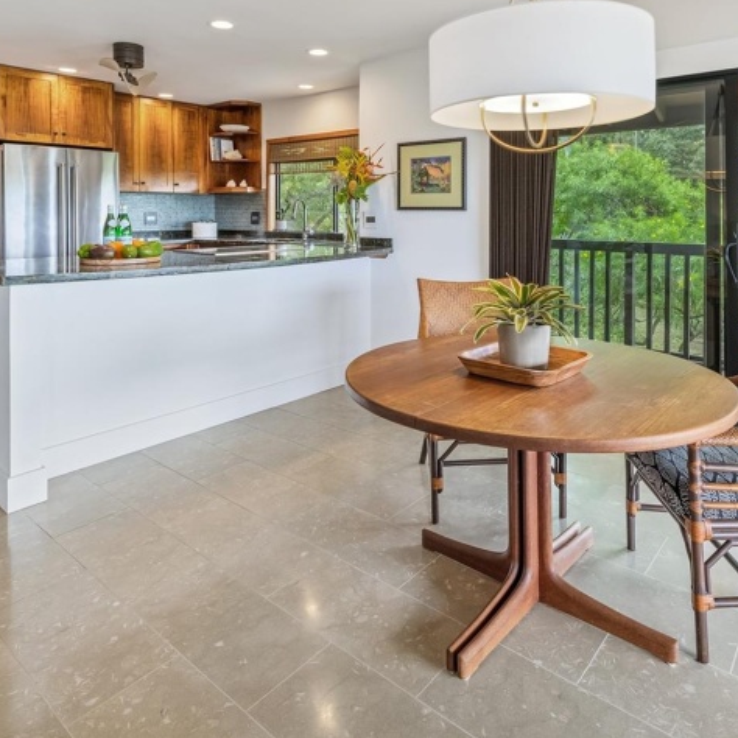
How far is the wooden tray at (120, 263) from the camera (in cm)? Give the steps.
Endpoints: (79, 265), (161, 263)
True size ≈ 40.8 cm
Size in the image = sqrt((161 - 79)^2 + (265 - 263)^2) = 82 px
Focal length ≈ 610 px
Depth = focal length * true size / size in the image = 610 * 40.8 / 82 = 303.5 cm
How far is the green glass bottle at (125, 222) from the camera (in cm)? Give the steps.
Endpoints: (124, 205), (124, 243)
True size ≈ 21.3 cm
Size in the image = 243 - 205 = 38 px
Depth = focal length * true size / size in the image = 610 * 21.3 / 38 = 341.9 cm
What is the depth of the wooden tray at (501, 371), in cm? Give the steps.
Endpoints: (458, 358), (589, 361)
True size ≈ 40.3 cm
Size in the image = sqrt((589 - 458)^2 + (361 - 358)^2) = 131 px
Depth = focal length * true size / size in the image = 610 * 40.3 / 131 = 187.7 cm
